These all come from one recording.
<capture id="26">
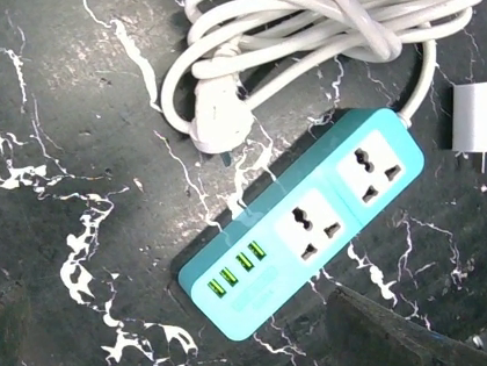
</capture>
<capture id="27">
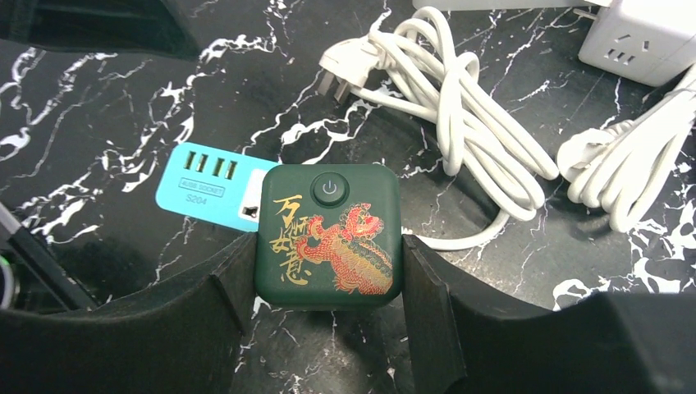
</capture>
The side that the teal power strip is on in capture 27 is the left.
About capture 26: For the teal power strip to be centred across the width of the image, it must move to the left.
